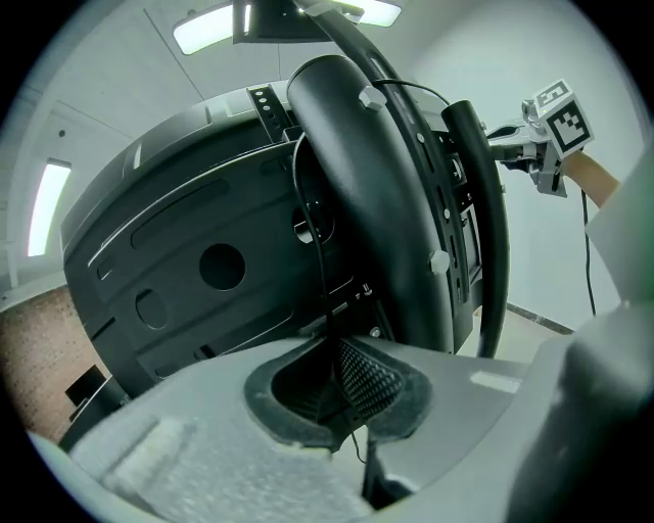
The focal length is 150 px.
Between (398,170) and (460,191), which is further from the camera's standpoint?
(460,191)

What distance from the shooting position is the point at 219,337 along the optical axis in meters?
0.09

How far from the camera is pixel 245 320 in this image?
0.09m

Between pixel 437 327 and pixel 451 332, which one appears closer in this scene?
pixel 437 327

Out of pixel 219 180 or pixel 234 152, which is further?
pixel 234 152

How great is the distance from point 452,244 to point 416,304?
13.0 cm

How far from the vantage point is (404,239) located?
7.5 centimetres

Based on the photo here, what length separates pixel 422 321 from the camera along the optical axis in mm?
87

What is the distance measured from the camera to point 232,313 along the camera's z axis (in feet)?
0.29

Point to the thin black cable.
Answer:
(322, 279)

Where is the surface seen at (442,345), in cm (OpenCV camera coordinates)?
(10.2, 7.9, 10.9)

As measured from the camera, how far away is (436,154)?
14.0 centimetres

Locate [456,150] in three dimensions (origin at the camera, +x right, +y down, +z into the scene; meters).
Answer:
(0.180, -0.152, 0.155)

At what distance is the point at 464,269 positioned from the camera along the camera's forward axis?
0.563ft

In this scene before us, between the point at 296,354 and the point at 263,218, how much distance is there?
0.274 feet

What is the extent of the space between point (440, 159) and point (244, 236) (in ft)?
0.73

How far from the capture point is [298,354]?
7.7cm

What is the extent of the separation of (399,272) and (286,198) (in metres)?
0.08
